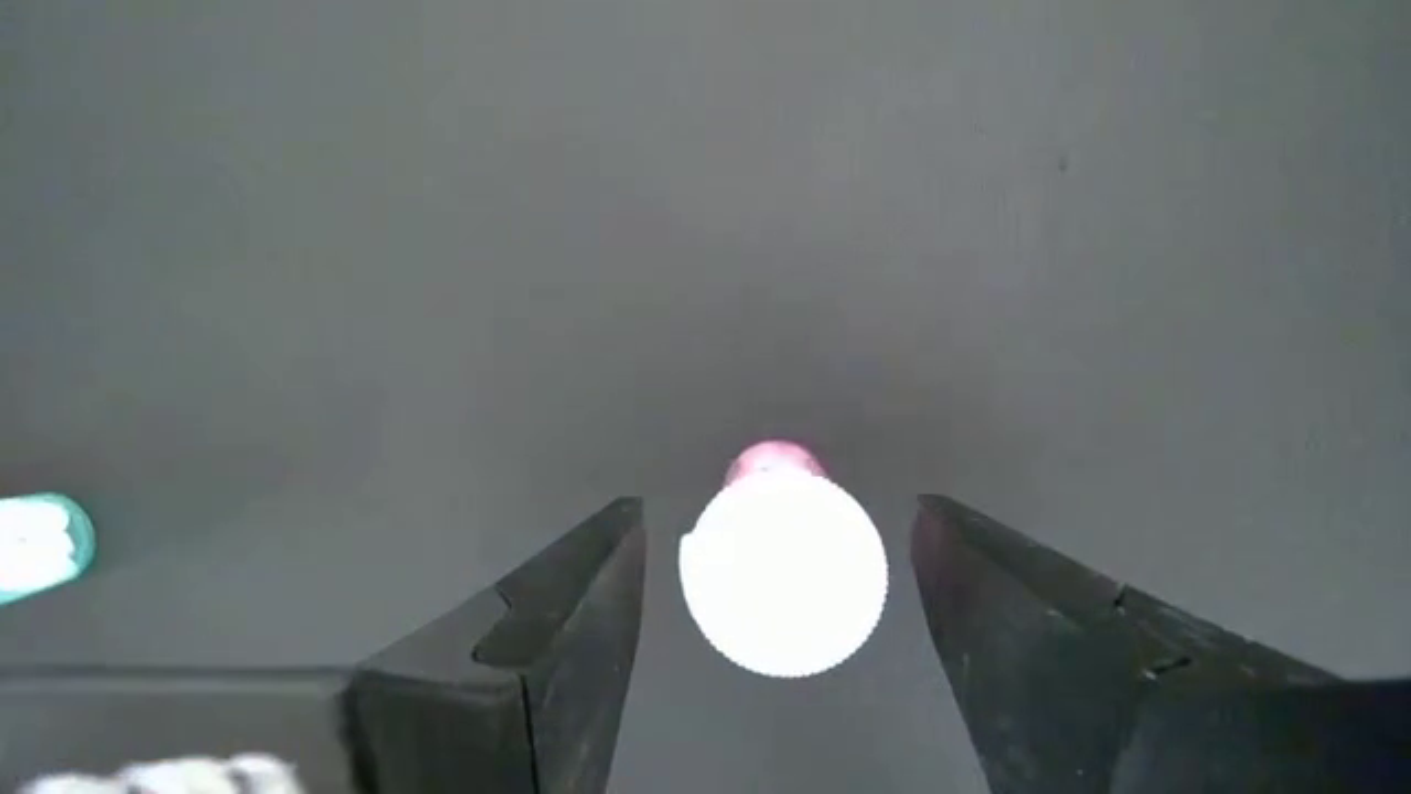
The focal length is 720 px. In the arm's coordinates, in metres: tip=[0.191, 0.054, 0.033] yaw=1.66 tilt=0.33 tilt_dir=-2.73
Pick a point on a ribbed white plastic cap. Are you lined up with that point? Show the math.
Ribbed white plastic cap: pixel (783, 576)
Spot straight below the gripper: (778, 521)
Offset right in the image ≈ 0.001 m
Offset up in the image ≈ -0.004 m
Image right, in the arm's axes = (cos(yaw), sin(yaw)) = (cos(1.66), sin(1.66)) = (-0.089, 0.996)
Image up, in the arm's axes = (-sin(yaw), cos(yaw)) = (-0.996, -0.089)
Move = offset right * image right + offset up * image up = 0.001 * (-0.089, 0.996) + (-0.004) * (-0.996, -0.089) = (0.004, 0.001) m
Target = tip + move = (0.191, 0.054) + (0.004, 0.001) = (0.195, 0.055) m
Distance to move = sqrt(0.004^2 + 0.001^2) = 0.004 m
Lined up (within 0.02 m)? 0.004 < 0.02, so yes
